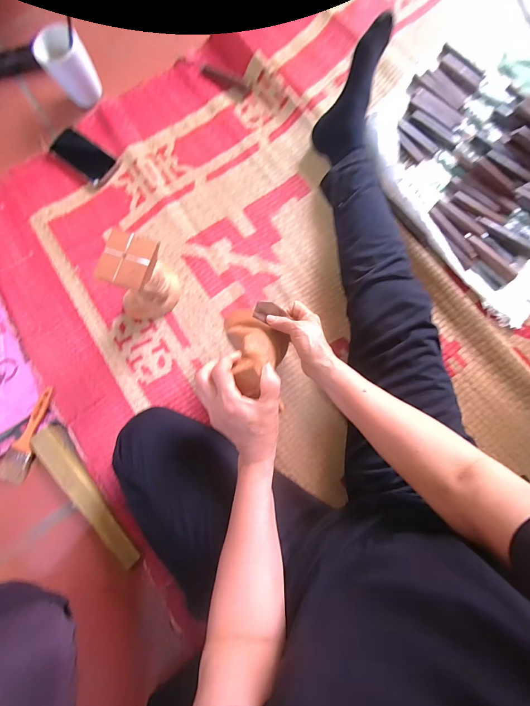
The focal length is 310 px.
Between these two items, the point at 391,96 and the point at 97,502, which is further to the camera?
the point at 391,96

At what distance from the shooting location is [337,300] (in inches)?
23.04

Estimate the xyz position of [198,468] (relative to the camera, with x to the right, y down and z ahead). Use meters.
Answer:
(-0.090, 0.156, 0.423)

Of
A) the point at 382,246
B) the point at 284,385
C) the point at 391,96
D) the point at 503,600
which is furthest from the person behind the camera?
the point at 391,96

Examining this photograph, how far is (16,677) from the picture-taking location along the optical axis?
12.82 inches

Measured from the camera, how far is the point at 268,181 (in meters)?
0.625

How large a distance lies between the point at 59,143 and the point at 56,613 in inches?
32.04

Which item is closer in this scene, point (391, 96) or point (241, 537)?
point (241, 537)

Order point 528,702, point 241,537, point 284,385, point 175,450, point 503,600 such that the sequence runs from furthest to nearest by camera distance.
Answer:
point 284,385 > point 175,450 > point 241,537 > point 503,600 > point 528,702

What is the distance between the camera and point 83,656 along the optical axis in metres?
0.504

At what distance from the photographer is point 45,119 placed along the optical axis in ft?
2.241

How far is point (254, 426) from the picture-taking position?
1.201 ft

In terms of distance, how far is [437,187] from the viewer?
592 millimetres

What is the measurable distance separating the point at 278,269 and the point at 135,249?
0.865 feet

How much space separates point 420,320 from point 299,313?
173 mm

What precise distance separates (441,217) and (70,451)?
2.611ft

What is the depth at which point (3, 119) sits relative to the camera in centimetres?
67.0

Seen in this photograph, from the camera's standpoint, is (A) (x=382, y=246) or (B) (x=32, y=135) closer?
(A) (x=382, y=246)

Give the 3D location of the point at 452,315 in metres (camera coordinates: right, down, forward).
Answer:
(0.336, -0.066, 0.559)

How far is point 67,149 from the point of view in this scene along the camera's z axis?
0.642 meters

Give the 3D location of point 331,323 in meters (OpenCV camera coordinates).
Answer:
(0.124, -0.055, 0.579)

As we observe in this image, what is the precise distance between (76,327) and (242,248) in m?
0.352

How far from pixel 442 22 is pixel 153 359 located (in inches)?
35.42
